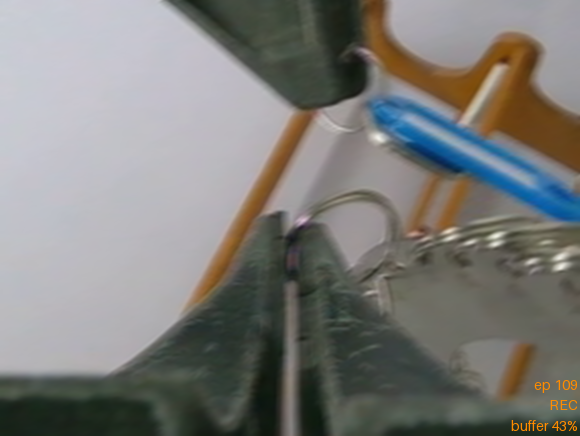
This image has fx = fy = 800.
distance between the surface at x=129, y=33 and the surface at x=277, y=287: 69 centimeters
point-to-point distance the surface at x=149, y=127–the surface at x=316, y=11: 60 centimeters
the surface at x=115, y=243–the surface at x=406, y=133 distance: 59 centimeters
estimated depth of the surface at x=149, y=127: 74 centimeters
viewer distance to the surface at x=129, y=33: 76 centimeters
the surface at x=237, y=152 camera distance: 75 centimeters
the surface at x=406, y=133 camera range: 16 centimeters
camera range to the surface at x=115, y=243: 72 centimeters
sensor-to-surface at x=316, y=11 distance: 16 centimeters
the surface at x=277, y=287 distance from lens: 11 centimeters
